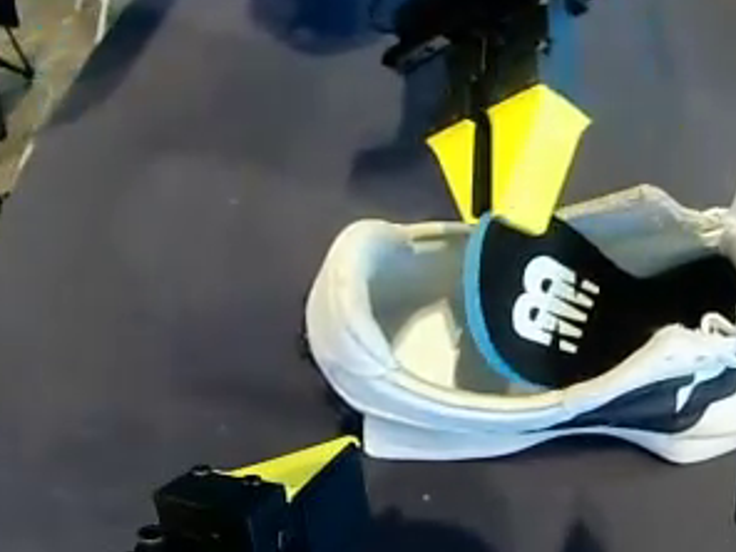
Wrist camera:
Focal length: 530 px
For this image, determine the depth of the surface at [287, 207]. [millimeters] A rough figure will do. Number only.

312

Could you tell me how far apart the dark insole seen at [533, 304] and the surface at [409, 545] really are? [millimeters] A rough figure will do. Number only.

144

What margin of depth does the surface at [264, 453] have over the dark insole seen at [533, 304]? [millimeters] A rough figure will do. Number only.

101

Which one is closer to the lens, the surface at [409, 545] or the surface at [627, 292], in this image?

surface at [627, 292]

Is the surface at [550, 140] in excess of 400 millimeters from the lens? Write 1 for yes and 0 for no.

0

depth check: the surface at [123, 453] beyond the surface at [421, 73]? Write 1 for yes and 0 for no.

0

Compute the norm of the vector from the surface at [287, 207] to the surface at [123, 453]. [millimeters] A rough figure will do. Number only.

173

